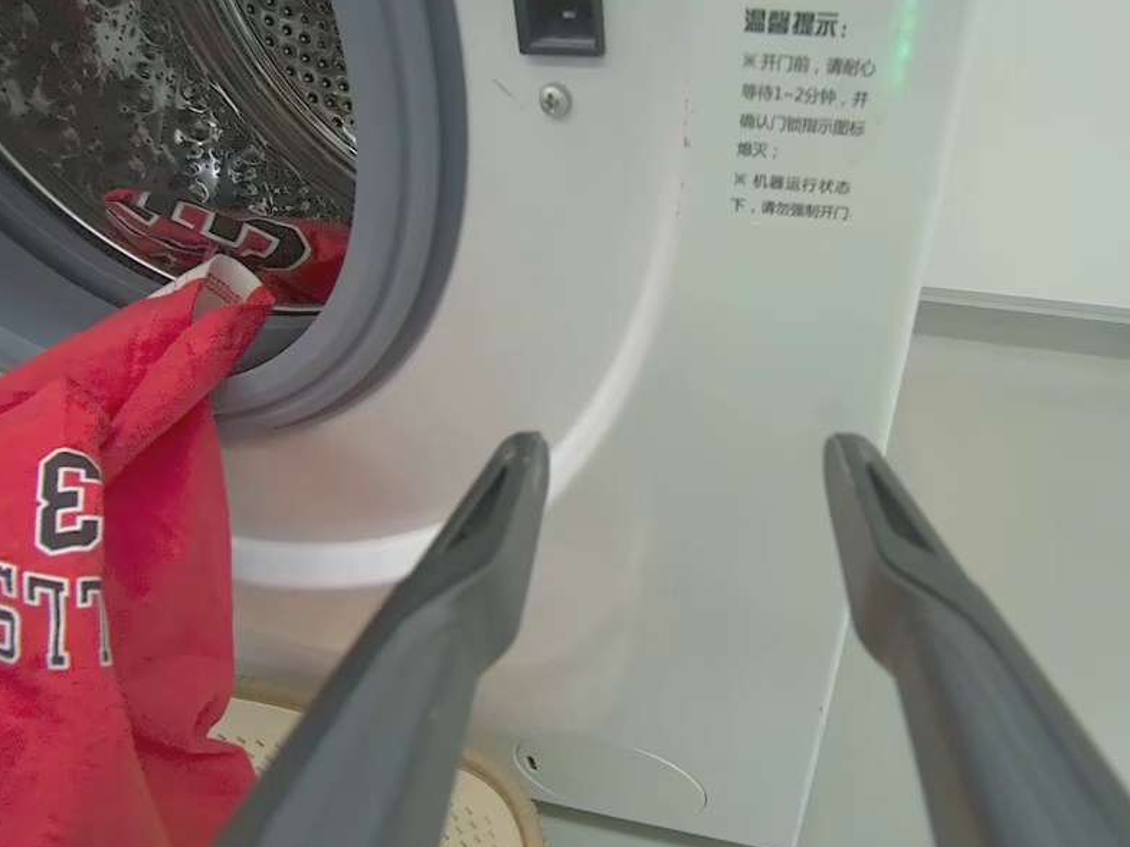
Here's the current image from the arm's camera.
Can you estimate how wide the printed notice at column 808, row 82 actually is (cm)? ~3.7 centimetres
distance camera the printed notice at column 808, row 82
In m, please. ~0.148 metres
